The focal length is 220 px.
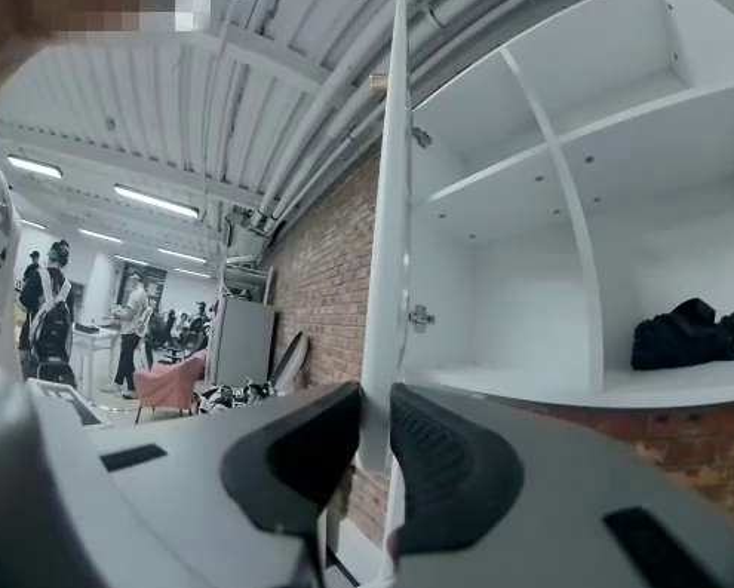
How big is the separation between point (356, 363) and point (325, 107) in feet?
4.586

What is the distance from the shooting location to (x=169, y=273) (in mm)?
3885

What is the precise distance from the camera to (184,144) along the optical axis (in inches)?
66.52

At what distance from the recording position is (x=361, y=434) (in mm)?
109

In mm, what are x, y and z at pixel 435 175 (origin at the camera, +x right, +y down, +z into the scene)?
(167, -288, 492)

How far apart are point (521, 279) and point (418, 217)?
0.271m

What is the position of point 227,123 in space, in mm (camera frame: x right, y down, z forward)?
(-1266, -1484, 1501)

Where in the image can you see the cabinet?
[703, 333]

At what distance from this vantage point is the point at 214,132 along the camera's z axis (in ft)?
5.254

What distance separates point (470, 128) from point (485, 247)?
34.0 cm

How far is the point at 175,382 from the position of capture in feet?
5.869

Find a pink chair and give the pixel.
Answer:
[168,383]

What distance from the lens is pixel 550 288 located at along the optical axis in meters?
0.385

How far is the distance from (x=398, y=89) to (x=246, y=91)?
6.575 feet

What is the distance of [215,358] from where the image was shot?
185.7 cm

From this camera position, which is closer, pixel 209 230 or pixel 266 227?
pixel 266 227

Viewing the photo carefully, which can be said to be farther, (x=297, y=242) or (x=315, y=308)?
(x=297, y=242)

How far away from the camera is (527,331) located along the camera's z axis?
416 millimetres

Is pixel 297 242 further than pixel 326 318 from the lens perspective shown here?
Yes
